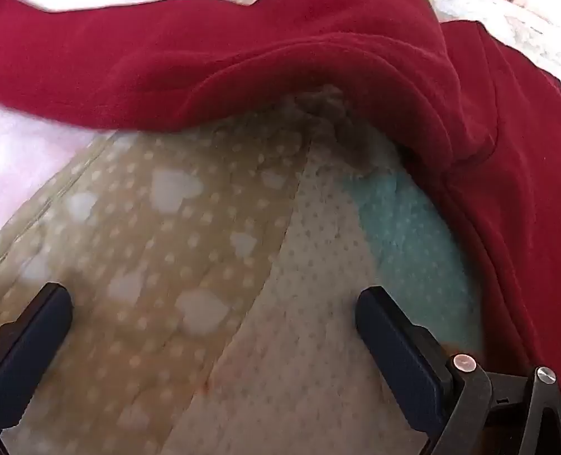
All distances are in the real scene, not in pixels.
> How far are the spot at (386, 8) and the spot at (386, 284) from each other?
Best guess: 4.2 inches.
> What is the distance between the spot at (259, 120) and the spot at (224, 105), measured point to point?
Around 1.2 inches, point to point.
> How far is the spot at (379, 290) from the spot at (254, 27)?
Estimated: 5.6 inches.
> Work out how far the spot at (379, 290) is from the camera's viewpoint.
It's roughly 4.2 inches from the lens.
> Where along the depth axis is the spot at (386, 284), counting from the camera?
Depth: 4.8 inches.
